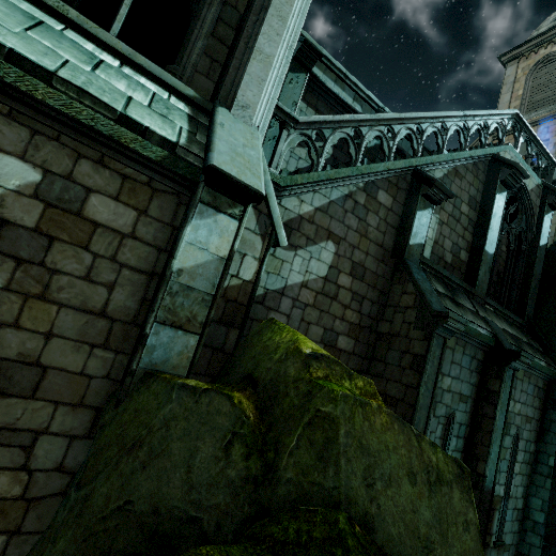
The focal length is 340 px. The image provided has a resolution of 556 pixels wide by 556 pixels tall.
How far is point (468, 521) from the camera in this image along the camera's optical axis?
117 inches

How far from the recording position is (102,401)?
398 cm

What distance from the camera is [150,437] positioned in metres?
3.08

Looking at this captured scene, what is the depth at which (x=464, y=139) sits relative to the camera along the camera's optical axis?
9896 millimetres

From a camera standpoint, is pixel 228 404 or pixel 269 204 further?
pixel 269 204

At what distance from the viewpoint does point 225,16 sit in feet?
18.6

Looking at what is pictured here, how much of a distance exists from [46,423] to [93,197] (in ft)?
8.26

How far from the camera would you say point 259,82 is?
5519 mm

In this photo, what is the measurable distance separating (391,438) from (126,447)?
95.2 inches

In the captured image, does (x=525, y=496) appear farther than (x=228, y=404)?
Yes

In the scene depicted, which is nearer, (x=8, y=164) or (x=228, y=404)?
(x=228, y=404)

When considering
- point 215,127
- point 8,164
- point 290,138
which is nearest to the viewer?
point 8,164

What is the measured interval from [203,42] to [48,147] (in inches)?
115

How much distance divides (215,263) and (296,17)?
190 inches

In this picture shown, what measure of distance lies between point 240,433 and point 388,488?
4.37ft

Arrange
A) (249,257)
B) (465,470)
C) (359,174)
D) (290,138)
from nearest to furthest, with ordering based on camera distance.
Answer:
1. (465,470)
2. (249,257)
3. (290,138)
4. (359,174)

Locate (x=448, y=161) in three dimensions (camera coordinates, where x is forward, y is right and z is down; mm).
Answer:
(9440, 4761, -3209)

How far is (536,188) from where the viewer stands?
11.9m

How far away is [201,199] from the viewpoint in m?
4.29

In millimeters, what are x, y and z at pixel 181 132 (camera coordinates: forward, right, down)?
(4489, -1212, -1839)

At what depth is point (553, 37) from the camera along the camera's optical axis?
19.4 metres

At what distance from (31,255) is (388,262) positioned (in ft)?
23.1

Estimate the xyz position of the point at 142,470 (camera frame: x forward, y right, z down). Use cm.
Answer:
(292, -115, 166)
